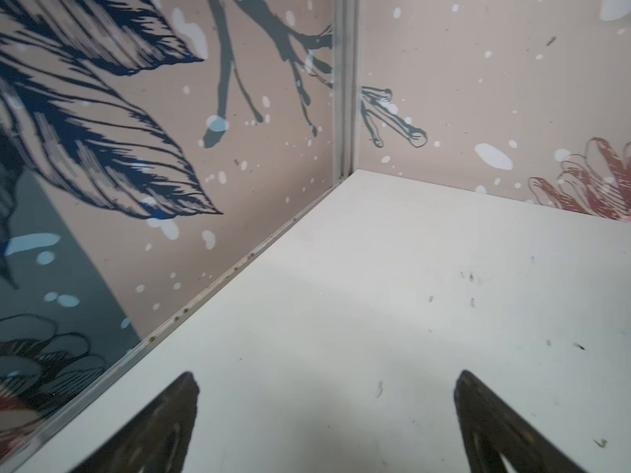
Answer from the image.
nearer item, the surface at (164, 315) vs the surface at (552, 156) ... the surface at (164, 315)
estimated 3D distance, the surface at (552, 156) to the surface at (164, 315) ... 59.4 cm
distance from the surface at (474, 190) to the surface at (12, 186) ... 58.8 cm
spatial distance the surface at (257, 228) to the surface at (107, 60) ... 24.8 cm
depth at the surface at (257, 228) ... 42.0 cm
